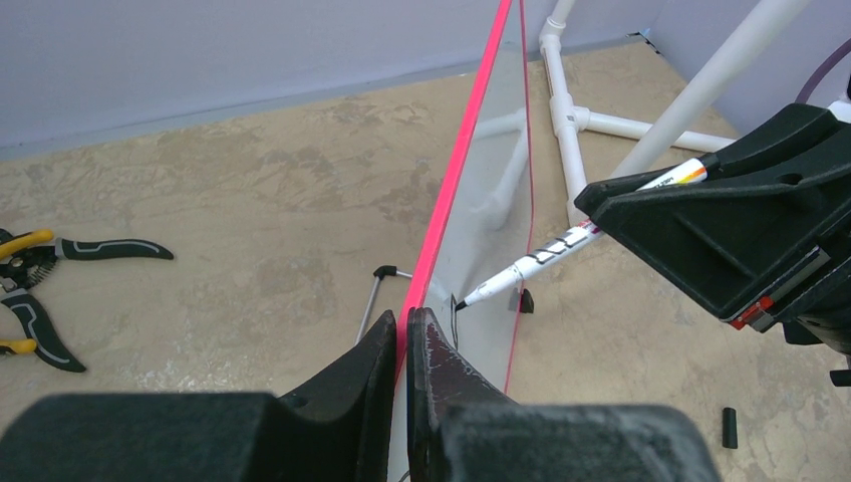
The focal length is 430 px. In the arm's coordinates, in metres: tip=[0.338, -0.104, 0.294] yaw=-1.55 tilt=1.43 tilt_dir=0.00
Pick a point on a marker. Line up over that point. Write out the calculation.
Marker: at (689, 173)
Where the gripper would land: (371, 445)
Gap right in the picture ≈ 0.119 m
Gap up in the picture ≈ 0.067 m
Picture right, in the arm's axes = (cos(yaw), sin(yaw)) = (cos(-1.55), sin(-1.55)) = (0.021, -1.000)
Picture up, in the arm's axes = (-sin(yaw), cos(yaw)) = (1.000, 0.021)
Move = gap right × picture right + gap up × picture up = 0.119 × (0.021, -1.000) + 0.067 × (1.000, 0.021) = (0.069, -0.118) m
New position = tip + move = (0.338, -0.104) + (0.069, -0.118) = (0.407, -0.222) m
Distance to move = √(0.069² + (-0.118)²) = 0.137 m
Lined up before the move (within 0.02 m)? 0.137 ≥ 0.02, so no
